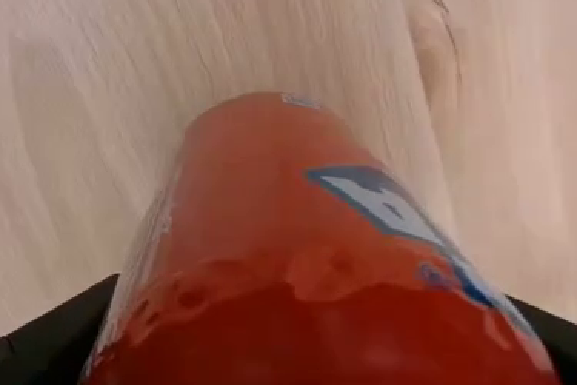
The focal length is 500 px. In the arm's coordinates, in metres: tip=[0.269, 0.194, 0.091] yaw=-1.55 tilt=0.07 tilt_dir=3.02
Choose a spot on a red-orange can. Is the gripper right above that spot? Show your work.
Red-orange can: pixel (323, 310)
Spot straight below the gripper: (277, 199)
Gap right in the picture ~ 0.000 m
Gap up in the picture ~ 0.028 m, after correcting for the viewing angle (in raw pixels, the point is below the landing spot)
Picture right, in the arm's axes = (cos(yaw), sin(yaw)) = (cos(-1.55), sin(-1.55)) = (0.021, -1.000)
Picture up, in the arm's axes = (-sin(yaw), cos(yaw)) = (1.000, 0.021)
Move = gap right * picture right + gap up * picture up = 0.000 * (0.021, -1.000) + 0.028 * (1.000, 0.021) = (0.028, 0.001) m
New position = tip + move = (0.269, 0.194) + (0.028, 0.001) = (0.297, 0.195) m
Distance to move = sqrt(0.028**2 + 0.001**2) = 0.028 m
Lined up (within 0.02 m)? 0.028 >= 0.02, so no
